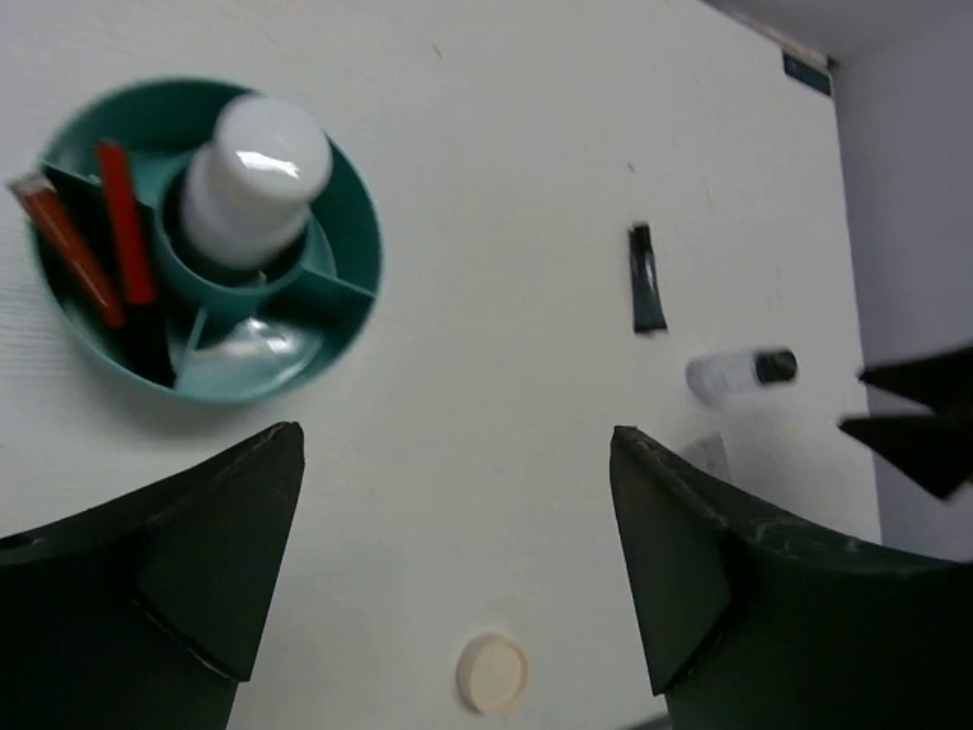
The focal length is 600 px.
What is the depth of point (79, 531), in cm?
8.1
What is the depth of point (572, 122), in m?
0.51
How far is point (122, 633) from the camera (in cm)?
7.6
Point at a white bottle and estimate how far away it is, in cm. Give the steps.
Location: (715, 376)
Edges: (689, 386), (795, 360)
Size in the image = sqrt((795 - 689)**2 + (386 - 360)**2) = 109 px
True size ~ 9.4 cm
Depth = focal length * true size / size in the image = 600 * 9.4 / 109 = 51.7 cm
